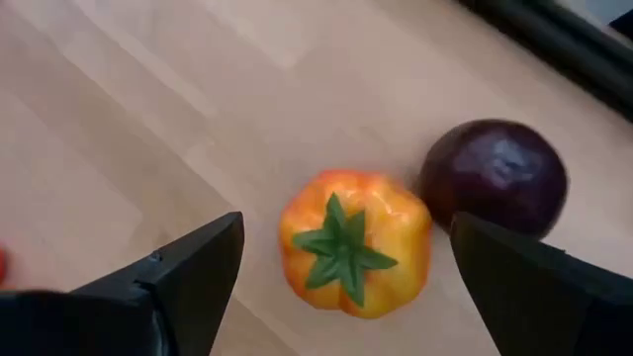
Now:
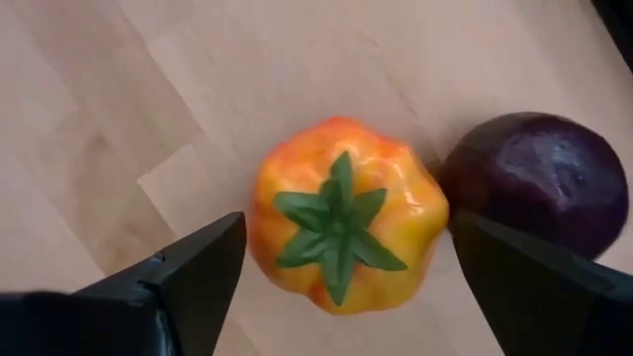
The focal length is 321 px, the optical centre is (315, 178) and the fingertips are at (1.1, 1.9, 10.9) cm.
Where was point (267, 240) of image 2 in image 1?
[295, 271]
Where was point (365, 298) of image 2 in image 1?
[380, 295]
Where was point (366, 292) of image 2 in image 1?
[378, 289]
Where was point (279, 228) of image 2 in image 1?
[302, 260]
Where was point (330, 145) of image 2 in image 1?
[322, 191]
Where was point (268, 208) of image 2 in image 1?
[290, 247]
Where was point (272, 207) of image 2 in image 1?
[293, 246]
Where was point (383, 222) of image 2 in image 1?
[375, 235]
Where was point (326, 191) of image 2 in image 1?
[328, 224]
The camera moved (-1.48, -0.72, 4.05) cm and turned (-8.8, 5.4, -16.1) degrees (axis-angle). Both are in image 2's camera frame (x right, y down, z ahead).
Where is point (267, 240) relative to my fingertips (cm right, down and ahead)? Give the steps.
Match in image 1: (295, 271)
Lens distortion: small
With the camera's turn undone = (295, 271) rotated by (8.8, -5.4, 16.1) degrees = (248, 208)
Shift in y = 208 − 240 = -32 px
Pixels from centre = 208 − 178 = 30 px
Depth = (focal length × move down − pixels from centre × move ahead) / shift = (321 × (-0.72) − 30 × 4.05) / (-32) = (-231.12 − 121.5) / (-32) = -352.62 / (-32) = 11.0 cm
Right of the camera = (x − centre x) × depth / focal length = (267 − 315) × 11.0 / 321 = -1.6 cm
Down from the camera = (y − centre y) × depth / focal length = (240 − 178) × 11.0 / 321 = 2.1 cm
From the fingertips = (right, down, depth) − fingertips = (-1.6, 2.1, 11.0) − (1.1, 1.9, 10.9) = (-2.7, 0.2, 0.1) cm
Is that point where the fingertips would close? maybe
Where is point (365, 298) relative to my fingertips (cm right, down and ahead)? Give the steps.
Match in image 1: (380, 295)
Lens distortion: small
With the camera's turn undone = (380, 295) rotated by (8.8, -5.4, 16.1) degrees = (321, 250)
Shift in y = 250 − 298 = -48 px
Pixels from centre = 250 − 178 = 72 px
Depth = (focal length × move down − pixels from centre × move ahead) / shift = (321 × (-0.72) − 72 × 4.05) / (-48) = (-231.12 − 291.6) / (-48) = -522.72 / (-48) = 10.9 cm
Right of the camera = (x − centre x) × depth / focal length = (365 − 315) × 10.9 / 321 = 1.7 cm
Down from the camera = (y − centre y) × depth / focal length = (298 − 178) × 10.9 / 321 = 4.1 cm
From the fingertips = (right, down, depth) − fingertips = (1.7, 4.1, 10.9) − (1.1, 1.9, 10.9) = (0.6, 2.2, 0.0) cm
Is that point where the fingertips would close? no
